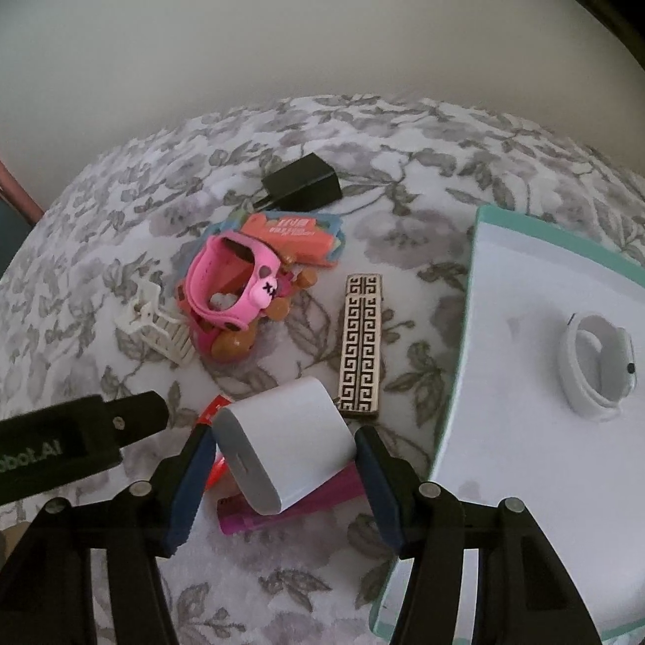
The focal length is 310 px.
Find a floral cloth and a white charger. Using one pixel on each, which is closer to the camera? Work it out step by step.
Floral cloth: pixel (87, 278), depth ≈ 28.8 cm
White charger: pixel (286, 444), depth ≈ 9.8 cm
Comparison: 9.8 < 28.8
Closer to the camera: white charger
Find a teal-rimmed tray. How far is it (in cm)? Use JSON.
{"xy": [470, 297], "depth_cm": 12.6}
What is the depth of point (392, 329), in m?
0.166
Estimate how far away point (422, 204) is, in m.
0.192
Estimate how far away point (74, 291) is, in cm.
29.1
